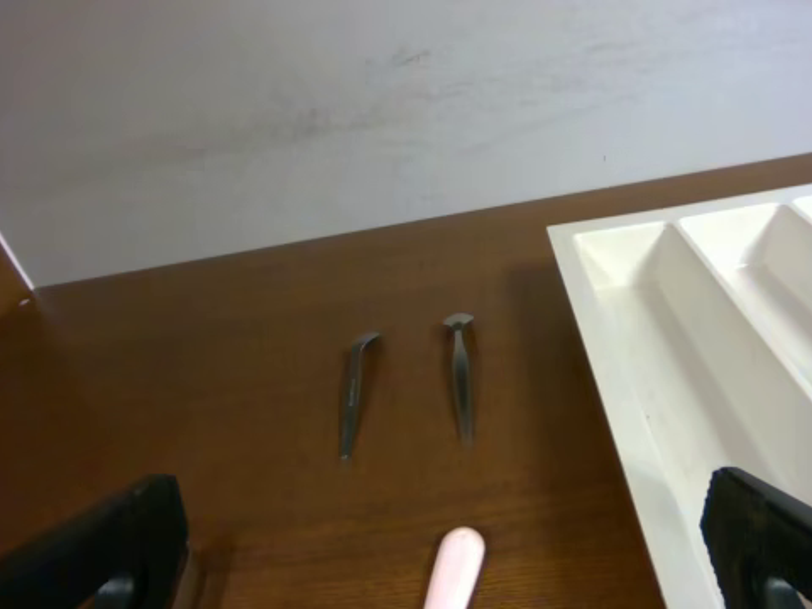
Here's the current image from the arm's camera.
### First claim: the grey utensil at (455, 322) is closer to the camera than the pink-handled utensil at (459, 557). Second claim: the pink-handled utensil at (459, 557) is closer to the camera than the grey utensil at (455, 322). Which should be rejected, the second claim or the first claim?
a) the second claim
b) the first claim
b

### Viewing this photo on a small screen that starts at the top and scrolls down, which of the grey utensil at (455, 322) or the pink-handled utensil at (459, 557) comes into view last?
a) the pink-handled utensil
b) the grey utensil
a

